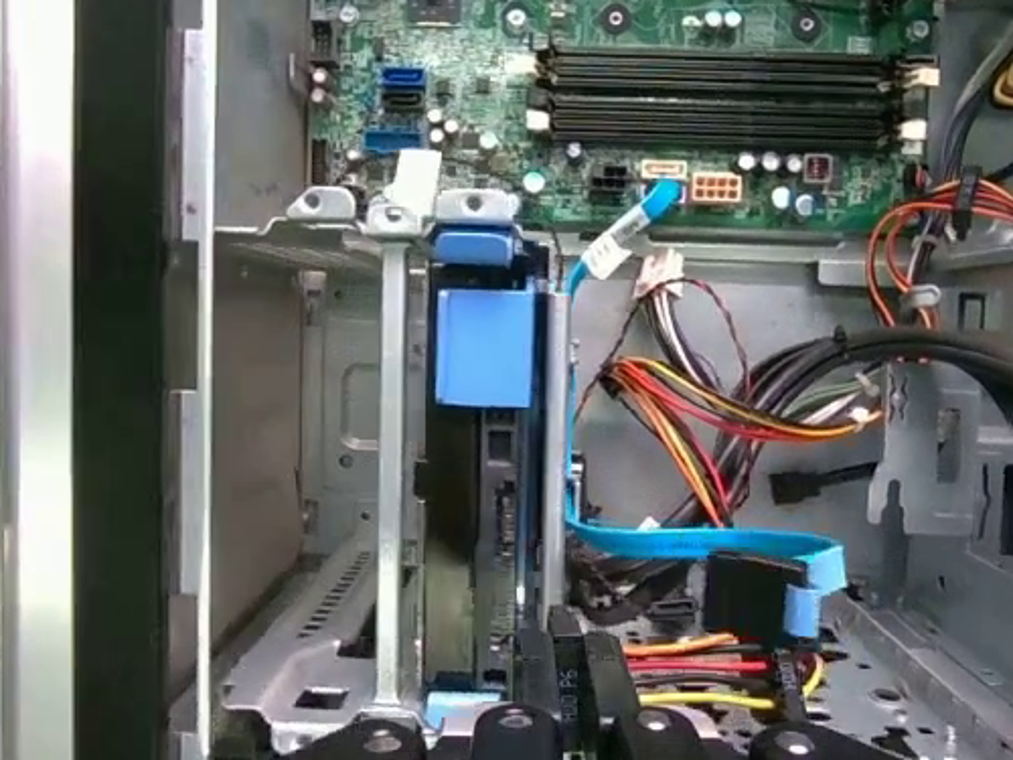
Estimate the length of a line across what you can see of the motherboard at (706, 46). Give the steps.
Physical size ≈ 24.1 cm
Opposite edges: (310, 46), (930, 46)
Size in pixels = 930 - 310 = 620 px
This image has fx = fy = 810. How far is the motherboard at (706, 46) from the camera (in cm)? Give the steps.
Depth = focal length * physical size / size in pixels = 810 * 24.1 / 620 = 31.5 cm
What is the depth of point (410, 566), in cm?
19.0
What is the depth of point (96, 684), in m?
0.169
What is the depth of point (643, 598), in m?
0.267
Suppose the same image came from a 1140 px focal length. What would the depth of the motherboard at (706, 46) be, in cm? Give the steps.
Depth = focal length * physical size / size in pixels = 1140 * 24.1 / 620 = 44.3 cm
